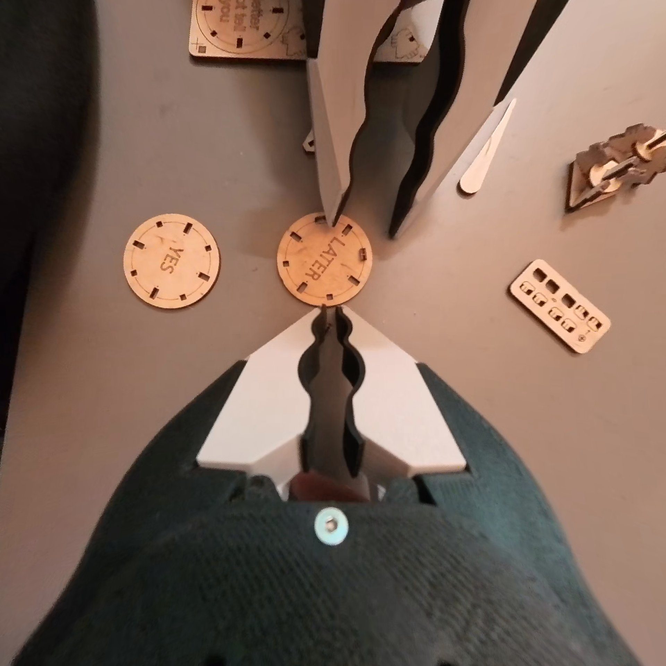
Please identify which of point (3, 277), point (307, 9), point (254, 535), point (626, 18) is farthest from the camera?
point (626, 18)

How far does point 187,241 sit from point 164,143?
0.060m

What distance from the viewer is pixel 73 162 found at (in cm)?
16.0

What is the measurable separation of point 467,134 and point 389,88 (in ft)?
0.245

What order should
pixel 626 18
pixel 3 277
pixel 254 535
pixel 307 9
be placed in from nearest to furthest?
pixel 254 535 → pixel 307 9 → pixel 3 277 → pixel 626 18

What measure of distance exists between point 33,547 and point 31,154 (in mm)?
204

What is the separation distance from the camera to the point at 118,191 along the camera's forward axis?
15.9 cm

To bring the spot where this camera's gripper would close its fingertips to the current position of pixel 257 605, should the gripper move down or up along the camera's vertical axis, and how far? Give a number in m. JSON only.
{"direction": "down", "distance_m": 0.055}

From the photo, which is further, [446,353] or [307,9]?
[446,353]

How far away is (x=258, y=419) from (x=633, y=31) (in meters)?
0.288

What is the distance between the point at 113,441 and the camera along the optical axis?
0.153 meters

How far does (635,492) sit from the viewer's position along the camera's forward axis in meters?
0.150

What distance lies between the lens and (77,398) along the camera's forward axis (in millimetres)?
154

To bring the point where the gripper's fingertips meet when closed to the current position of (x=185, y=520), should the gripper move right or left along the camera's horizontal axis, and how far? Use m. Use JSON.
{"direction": "left", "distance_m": 0.029}

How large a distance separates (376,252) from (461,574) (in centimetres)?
14.1

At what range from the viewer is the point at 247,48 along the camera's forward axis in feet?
0.518

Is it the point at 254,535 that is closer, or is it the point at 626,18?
the point at 254,535

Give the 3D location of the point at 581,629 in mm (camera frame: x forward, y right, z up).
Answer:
(41, 37, -44)

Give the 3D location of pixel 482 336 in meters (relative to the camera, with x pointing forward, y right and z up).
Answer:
(0.155, 0.083, -0.002)

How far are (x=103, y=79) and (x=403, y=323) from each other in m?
0.222

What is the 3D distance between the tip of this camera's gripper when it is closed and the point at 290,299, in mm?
25

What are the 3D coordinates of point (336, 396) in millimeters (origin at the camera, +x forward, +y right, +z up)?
(154, 2, -35)

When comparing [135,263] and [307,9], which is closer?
[307,9]

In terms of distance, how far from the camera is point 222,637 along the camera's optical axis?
0.126ft

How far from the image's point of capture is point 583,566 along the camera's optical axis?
0.148m

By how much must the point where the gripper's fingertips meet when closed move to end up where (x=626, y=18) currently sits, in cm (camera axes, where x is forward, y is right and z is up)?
(0.8, 16.9, 16.6)

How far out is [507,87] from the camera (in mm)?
110
